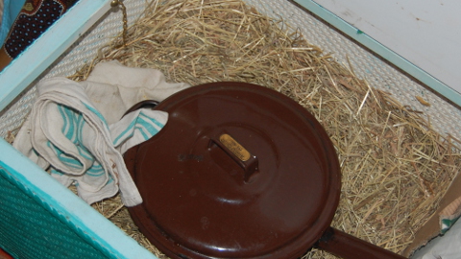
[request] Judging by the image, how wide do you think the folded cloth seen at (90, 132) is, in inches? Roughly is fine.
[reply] Approximately 7 in.
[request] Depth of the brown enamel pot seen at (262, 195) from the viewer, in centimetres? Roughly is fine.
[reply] Maybe 89 cm.
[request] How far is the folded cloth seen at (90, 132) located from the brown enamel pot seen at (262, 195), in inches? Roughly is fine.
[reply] It comes to 8 in.
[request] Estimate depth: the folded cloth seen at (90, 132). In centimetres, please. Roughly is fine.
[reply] It's 91 cm away.
